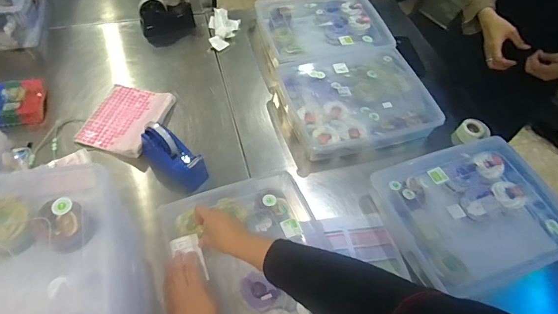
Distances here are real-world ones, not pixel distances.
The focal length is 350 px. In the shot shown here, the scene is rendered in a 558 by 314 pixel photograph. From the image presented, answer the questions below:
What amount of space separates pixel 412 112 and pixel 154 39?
78.6 cm

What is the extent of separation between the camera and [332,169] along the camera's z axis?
829 millimetres

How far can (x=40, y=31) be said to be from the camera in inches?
37.73

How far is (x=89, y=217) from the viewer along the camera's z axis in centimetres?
47.7

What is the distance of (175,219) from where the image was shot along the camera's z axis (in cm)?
65.9

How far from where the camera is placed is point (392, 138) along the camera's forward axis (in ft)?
2.76

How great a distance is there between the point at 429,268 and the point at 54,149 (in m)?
0.82

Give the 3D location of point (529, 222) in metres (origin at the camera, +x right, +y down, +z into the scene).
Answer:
(0.507, 0.135, 0.749)

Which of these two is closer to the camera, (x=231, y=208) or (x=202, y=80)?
(x=231, y=208)

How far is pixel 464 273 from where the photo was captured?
26.53 inches

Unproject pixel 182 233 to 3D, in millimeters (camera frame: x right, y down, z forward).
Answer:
(-182, 143, 635)

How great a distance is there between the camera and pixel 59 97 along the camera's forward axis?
2.975 ft

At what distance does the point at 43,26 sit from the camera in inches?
38.85

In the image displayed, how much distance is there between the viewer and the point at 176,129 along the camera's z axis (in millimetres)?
855

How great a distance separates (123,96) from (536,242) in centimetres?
98.0

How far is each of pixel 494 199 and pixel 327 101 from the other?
0.41 m

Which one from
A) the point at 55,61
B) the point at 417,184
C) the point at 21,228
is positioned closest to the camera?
the point at 21,228

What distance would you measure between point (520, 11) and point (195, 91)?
0.95 metres

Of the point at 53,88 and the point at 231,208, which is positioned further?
the point at 53,88

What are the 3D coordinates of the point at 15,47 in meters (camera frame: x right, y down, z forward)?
(-0.721, -0.298, 0.907)

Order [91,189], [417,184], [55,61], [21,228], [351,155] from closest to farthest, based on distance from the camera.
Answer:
[21,228]
[91,189]
[417,184]
[351,155]
[55,61]

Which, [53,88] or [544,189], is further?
[53,88]

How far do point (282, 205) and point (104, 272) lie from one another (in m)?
0.35
